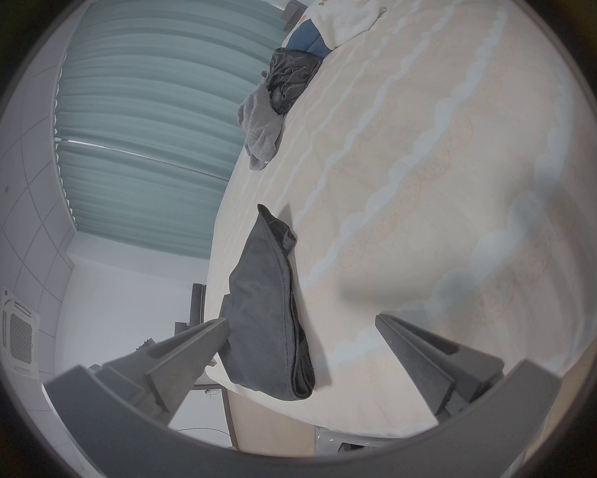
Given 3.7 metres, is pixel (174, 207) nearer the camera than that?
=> yes
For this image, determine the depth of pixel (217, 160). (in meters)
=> 1.44 metres
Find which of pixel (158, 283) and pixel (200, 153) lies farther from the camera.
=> pixel (158, 283)
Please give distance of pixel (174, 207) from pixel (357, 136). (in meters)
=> 2.20 metres
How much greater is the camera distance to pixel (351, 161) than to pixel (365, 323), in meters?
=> 0.04 metres
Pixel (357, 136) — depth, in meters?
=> 0.14 metres
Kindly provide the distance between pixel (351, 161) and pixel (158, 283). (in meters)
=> 3.09 metres
